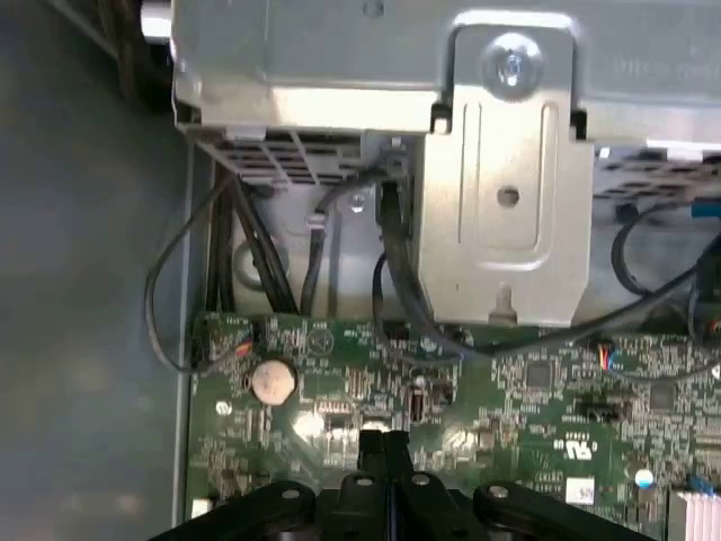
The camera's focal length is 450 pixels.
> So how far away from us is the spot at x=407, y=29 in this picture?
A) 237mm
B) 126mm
B)
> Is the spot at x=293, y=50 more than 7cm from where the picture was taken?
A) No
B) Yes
B)
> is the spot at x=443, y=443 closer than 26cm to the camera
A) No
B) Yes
B)
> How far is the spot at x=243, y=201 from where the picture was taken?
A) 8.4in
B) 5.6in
A)
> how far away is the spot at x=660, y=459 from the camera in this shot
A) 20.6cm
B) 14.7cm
A)
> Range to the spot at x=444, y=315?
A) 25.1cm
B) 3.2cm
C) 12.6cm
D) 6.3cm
C)
